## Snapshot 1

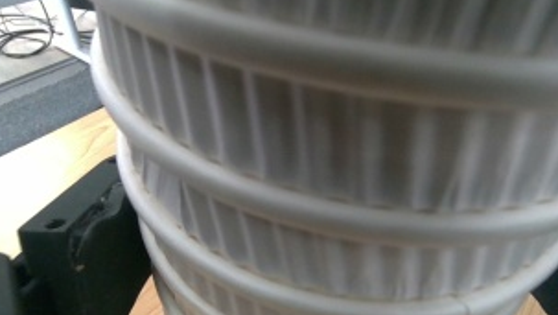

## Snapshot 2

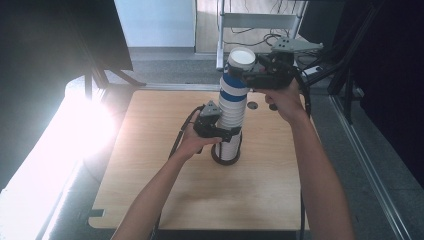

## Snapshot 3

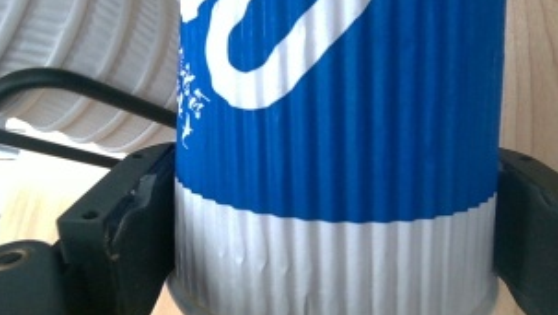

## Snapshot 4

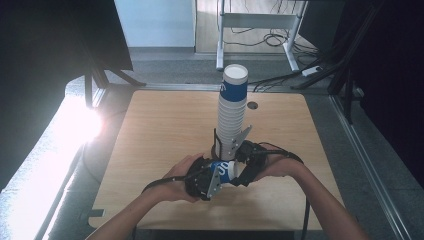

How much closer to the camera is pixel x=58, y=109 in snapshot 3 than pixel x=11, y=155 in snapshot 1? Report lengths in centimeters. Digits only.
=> 22.0
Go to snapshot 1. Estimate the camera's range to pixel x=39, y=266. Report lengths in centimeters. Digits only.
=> 6.9
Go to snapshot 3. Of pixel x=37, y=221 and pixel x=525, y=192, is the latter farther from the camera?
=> No
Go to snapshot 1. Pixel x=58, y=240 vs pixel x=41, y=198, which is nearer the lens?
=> pixel x=58, y=240
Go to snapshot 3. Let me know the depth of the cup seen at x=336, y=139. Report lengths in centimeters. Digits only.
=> 5.3
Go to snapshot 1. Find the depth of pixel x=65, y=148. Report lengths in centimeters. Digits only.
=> 38.0
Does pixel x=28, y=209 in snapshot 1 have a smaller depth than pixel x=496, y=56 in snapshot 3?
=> No
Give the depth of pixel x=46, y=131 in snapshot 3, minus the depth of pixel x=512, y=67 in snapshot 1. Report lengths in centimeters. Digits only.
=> 12.9
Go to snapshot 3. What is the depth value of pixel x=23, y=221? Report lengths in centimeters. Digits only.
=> 40.0
